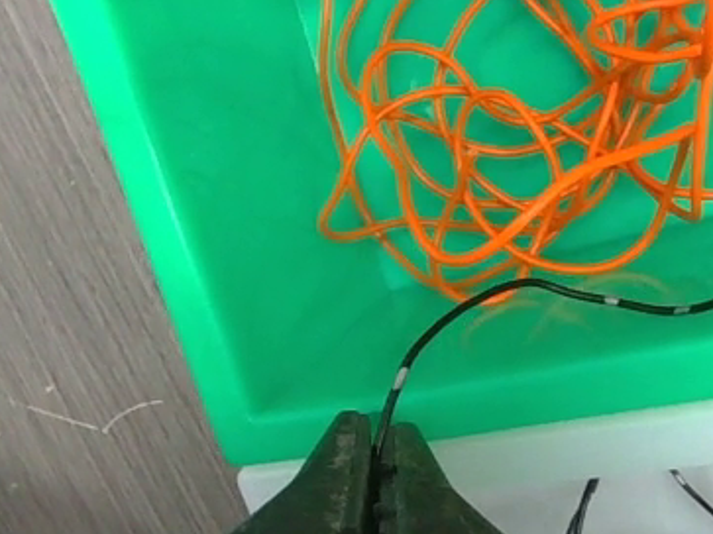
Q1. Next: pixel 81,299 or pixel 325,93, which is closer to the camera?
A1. pixel 325,93

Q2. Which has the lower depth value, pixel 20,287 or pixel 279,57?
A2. pixel 279,57

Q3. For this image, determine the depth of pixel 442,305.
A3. 19.7cm

